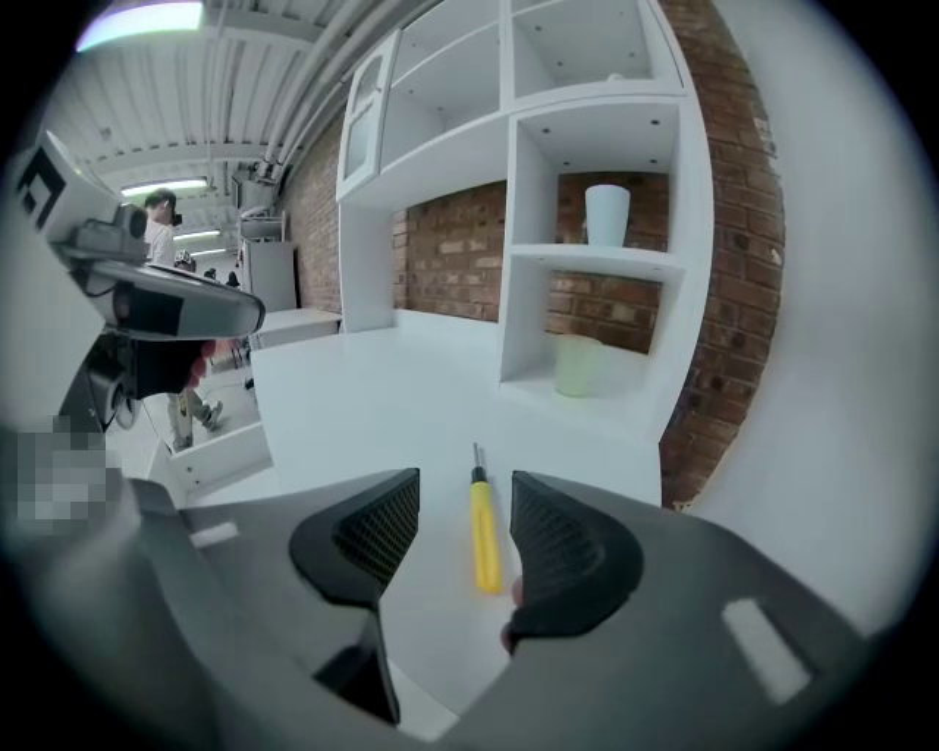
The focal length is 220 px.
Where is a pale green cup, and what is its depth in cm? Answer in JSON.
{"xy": [578, 364], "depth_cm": 35.8}
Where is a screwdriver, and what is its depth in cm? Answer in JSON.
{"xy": [483, 536], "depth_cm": 15.6}
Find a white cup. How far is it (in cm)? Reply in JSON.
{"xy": [605, 214], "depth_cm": 29.8}
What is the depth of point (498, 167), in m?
0.47
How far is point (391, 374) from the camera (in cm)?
47.9
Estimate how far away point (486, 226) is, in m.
0.69
